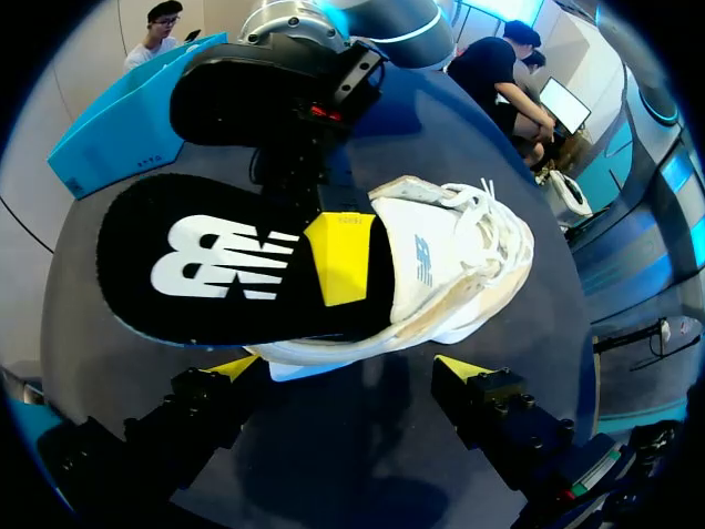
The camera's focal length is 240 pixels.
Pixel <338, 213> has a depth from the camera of 9.2 cm.
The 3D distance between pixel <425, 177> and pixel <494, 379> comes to 26.6 cm.
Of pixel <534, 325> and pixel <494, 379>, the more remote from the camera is pixel <534, 325>.
